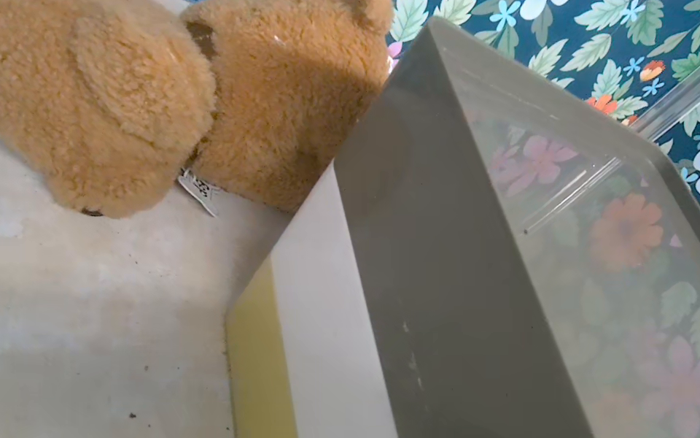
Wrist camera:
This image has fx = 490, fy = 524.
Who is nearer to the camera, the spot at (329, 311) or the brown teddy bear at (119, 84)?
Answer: spot at (329, 311)
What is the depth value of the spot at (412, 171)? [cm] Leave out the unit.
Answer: 18.1
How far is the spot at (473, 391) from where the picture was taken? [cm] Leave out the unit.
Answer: 13.7
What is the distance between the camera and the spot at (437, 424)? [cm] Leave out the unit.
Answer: 14.6
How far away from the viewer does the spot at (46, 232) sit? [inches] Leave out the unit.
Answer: 11.9
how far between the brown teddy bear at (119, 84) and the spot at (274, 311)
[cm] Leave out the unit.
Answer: 12.2
